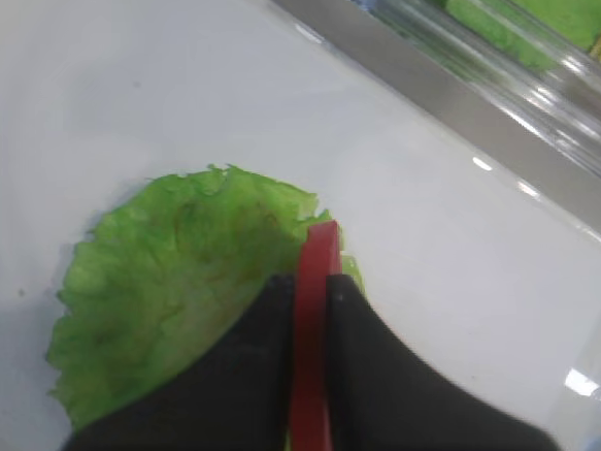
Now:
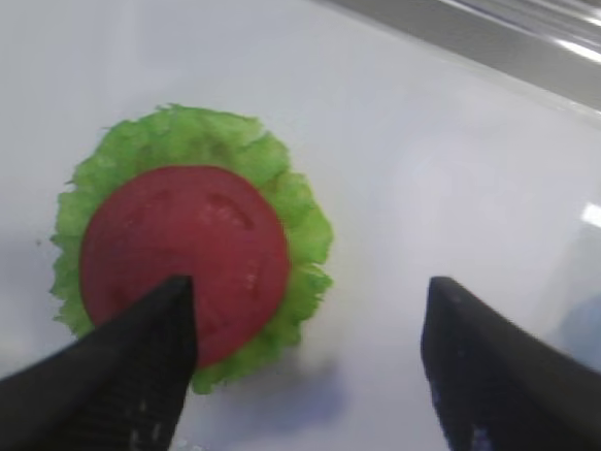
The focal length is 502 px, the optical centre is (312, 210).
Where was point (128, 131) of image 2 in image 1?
[172, 185]
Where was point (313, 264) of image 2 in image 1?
hidden
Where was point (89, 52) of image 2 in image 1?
[125, 90]
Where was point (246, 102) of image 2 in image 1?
[289, 172]
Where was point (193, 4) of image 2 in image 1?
[247, 65]
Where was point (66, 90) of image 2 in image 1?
[91, 125]
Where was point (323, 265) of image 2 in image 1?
hidden
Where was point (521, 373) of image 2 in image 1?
on the gripper
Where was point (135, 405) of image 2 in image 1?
on the gripper
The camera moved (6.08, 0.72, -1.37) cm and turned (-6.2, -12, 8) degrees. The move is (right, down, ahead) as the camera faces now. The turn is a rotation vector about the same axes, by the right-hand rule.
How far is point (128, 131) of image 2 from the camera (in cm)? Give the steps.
Same point in image 1: (172, 185)
Lens distortion: small
Without the rotation = (172, 185) rotated by (6.2, 12, -8) degrees = (274, 144)
Parallax in x = 274 − 128 = 146 px
Pixels from centre = 274 − 312 = -38 px
Depth = (focal length × move right − pixels from centre × move ahead) / parallax = (502 × 6.08 − (-38) × (-1.37)) / 146 = (3052.16 − 52.06) / 146 = 3000.1 / 146 = 20.5 cm
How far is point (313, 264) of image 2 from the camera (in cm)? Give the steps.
Same point in image 1: hidden, so can't triangulate
Estimated depth ≈ 20.6 cm
